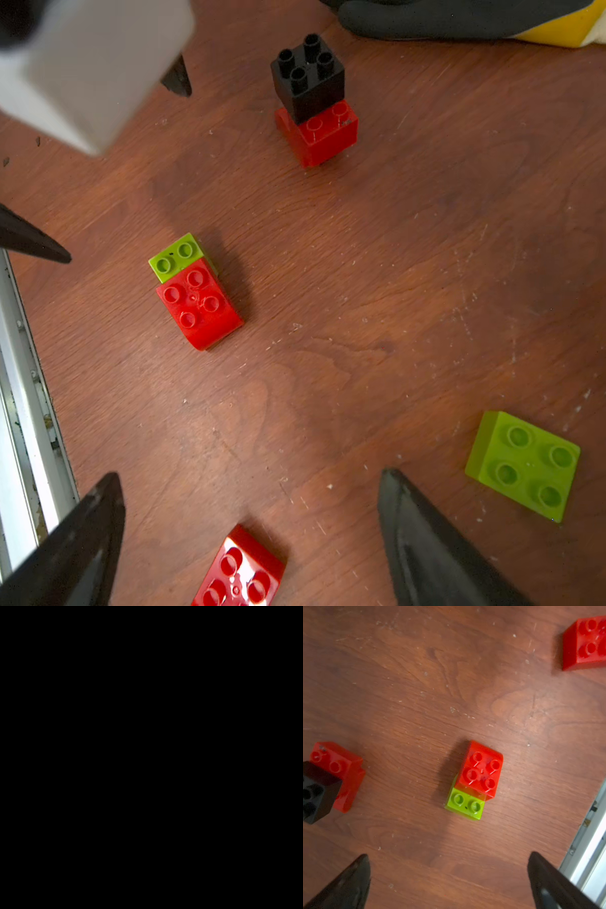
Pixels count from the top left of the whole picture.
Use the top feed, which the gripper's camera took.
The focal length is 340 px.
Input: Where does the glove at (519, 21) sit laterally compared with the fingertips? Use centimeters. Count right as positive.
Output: 16.0
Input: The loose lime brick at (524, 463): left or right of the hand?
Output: right
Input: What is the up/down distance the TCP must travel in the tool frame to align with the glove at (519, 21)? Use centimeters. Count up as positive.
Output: 13.6
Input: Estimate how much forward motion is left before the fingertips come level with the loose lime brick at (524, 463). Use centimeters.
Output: 4.0
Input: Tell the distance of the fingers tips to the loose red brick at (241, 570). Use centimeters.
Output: 9.8
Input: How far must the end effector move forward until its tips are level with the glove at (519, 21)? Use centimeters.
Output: 19.4
